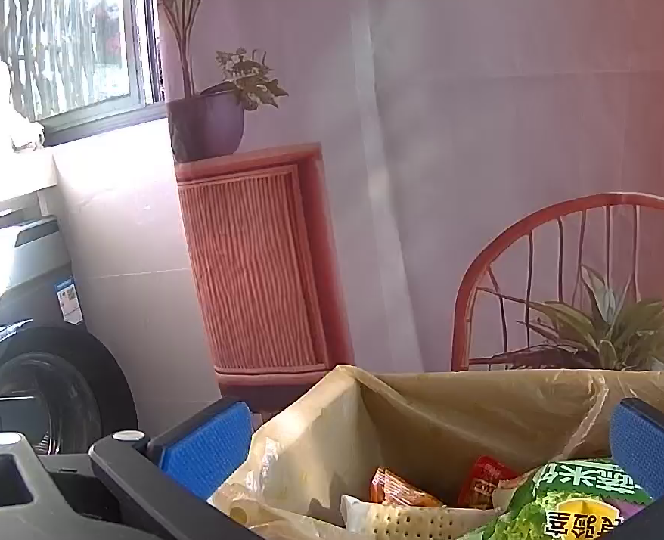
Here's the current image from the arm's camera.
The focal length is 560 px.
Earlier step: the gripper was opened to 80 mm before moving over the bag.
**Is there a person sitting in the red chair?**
No, nobody is sitting there

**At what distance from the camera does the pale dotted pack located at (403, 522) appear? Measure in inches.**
13.0 in

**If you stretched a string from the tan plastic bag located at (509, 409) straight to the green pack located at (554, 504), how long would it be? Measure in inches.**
5.9 in

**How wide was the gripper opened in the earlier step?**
The gripper was opened to 80 mm.

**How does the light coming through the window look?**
Very bright, partly washed out

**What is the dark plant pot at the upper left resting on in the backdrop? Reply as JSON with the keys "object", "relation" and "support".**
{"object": "dark plant pot", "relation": "on", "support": "reddish cabinet"}

